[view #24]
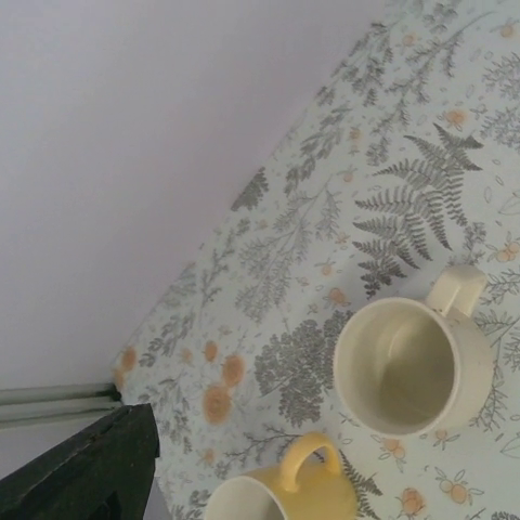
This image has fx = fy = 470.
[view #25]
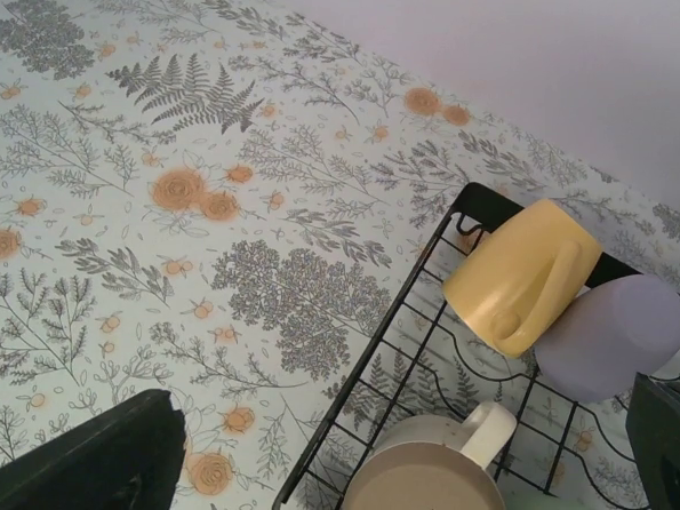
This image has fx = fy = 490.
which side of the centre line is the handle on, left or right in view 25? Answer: right
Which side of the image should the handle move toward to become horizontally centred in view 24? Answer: left
